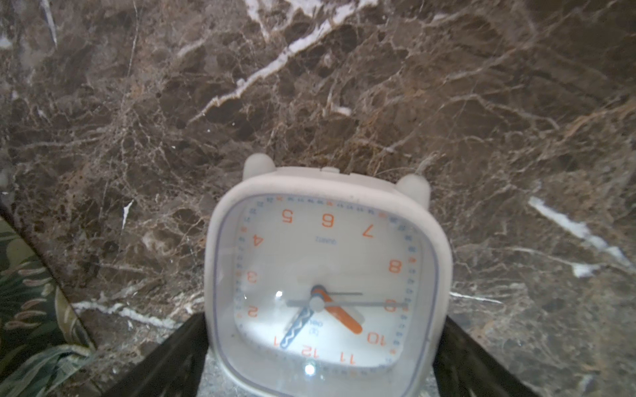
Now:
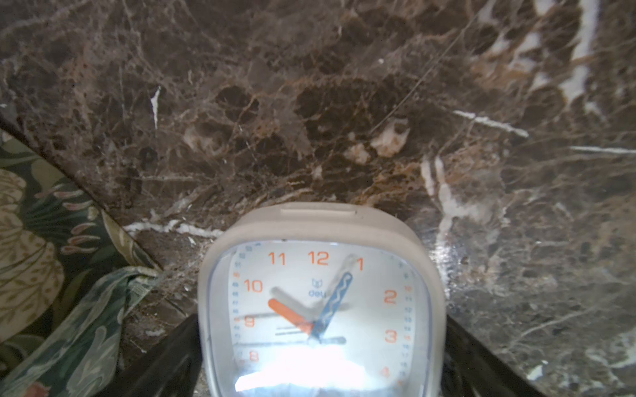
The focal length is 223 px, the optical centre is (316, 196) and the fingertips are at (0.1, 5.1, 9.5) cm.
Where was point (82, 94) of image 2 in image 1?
[72, 195]
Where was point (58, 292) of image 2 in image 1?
out of view
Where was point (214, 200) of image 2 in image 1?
[156, 291]
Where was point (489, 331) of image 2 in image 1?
out of view
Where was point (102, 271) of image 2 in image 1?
[36, 349]
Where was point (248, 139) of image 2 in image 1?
[192, 247]
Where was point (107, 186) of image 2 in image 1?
[69, 267]
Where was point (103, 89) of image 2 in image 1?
[89, 195]
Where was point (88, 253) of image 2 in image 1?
[30, 328]
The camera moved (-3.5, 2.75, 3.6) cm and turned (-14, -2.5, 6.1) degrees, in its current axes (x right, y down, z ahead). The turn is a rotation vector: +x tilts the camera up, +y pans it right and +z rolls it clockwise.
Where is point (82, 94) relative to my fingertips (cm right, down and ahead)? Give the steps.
In image 1: (72, 195)
Lens distortion: small, but non-square pixels can throw off triangulation
Depth ≈ 10.9 cm
Right of the camera ≈ -11.5 cm
Down from the camera ≈ -4.7 cm
Offset = (right, down, depth) − fingertips = (-11.5, -4.7, 10.9) − (0.1, 5.1, 9.5) = (-11.6, -9.8, 1.4) cm
Between the fingers? no
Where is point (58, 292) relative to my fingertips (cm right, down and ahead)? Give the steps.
In image 1: out of view, so can't triangulate
Depth ≈ 10.8 cm
Right of the camera ≈ -12.6 cm
Down from the camera ≈ 4.4 cm
Offset = (right, down, depth) − fingertips = (-12.6, 4.4, 10.8) − (0.1, 5.1, 9.5) = (-12.7, -0.7, 1.3) cm
Between the fingers? no
